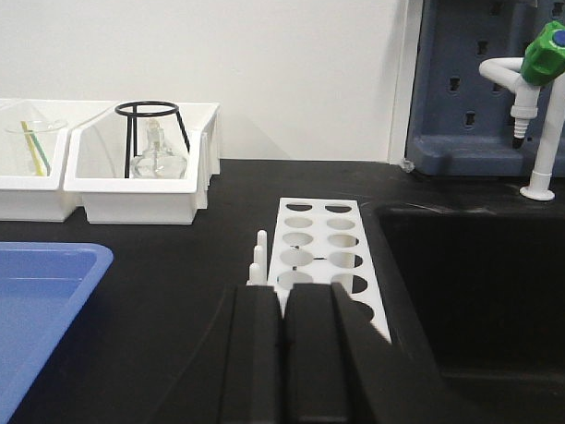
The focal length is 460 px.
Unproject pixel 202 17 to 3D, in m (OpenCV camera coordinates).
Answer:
(-0.128, -0.312, 0.724)

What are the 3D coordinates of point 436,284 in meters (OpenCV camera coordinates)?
(0.222, 0.105, 0.668)

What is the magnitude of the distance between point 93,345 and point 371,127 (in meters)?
0.579

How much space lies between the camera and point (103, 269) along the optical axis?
1.392 feet

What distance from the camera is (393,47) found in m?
0.740

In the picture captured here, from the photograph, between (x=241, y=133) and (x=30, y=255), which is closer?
(x=30, y=255)

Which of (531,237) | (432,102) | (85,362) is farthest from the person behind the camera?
(432,102)

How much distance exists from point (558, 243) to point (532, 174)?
0.347 feet

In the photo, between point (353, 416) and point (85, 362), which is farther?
point (85, 362)

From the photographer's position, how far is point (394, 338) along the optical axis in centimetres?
38.9

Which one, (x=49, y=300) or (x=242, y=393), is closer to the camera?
(x=242, y=393)

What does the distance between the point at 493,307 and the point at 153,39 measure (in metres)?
0.670

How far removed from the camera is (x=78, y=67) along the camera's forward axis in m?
0.761

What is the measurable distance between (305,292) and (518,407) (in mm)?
700

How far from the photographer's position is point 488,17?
69.0 cm

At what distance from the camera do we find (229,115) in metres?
0.791

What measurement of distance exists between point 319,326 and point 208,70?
72.3 centimetres

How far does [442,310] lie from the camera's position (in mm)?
684

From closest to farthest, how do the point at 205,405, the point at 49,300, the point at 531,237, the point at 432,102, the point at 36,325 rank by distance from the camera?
the point at 205,405 → the point at 36,325 → the point at 49,300 → the point at 531,237 → the point at 432,102

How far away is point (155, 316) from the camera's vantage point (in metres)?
0.415

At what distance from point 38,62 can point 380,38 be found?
0.567 m

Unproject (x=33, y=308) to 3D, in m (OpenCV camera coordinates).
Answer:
(-0.225, 0.088, 0.420)

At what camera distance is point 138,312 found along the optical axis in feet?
1.372
